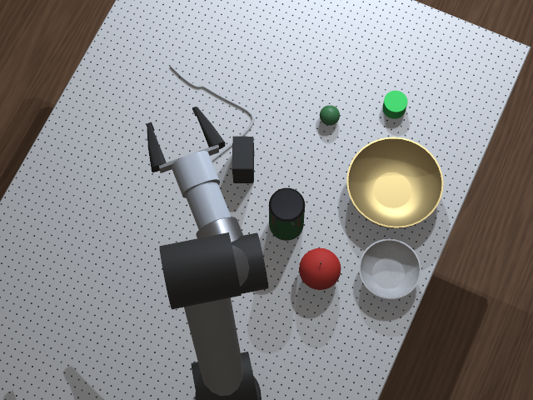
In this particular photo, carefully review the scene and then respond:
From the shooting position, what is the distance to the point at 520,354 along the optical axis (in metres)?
2.834

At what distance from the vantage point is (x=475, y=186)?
2982 millimetres

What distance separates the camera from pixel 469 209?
9.713 feet

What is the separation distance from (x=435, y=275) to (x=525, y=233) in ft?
0.866

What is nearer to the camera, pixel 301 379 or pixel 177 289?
pixel 177 289

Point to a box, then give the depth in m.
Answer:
[243, 159], 2.127 m

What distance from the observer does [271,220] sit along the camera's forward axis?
2.082 metres

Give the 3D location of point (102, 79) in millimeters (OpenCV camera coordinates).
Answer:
(-329, -242, 2270)

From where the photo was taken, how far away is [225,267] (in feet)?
5.002

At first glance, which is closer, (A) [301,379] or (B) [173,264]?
(B) [173,264]

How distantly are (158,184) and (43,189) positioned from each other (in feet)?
0.733

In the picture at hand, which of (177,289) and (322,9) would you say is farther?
(322,9)

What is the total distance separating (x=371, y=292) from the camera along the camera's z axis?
2084 mm

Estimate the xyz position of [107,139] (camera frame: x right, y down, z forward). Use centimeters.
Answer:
(-31.4, -11.9, 222.7)

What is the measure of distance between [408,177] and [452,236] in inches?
30.98

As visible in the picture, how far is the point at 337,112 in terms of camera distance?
7.239 feet

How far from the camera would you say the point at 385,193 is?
7.154 ft

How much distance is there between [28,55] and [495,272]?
1.391m
